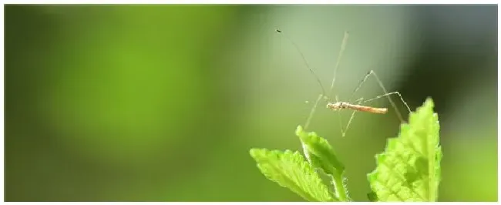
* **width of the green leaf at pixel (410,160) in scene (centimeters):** 1
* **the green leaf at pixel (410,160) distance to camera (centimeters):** 16
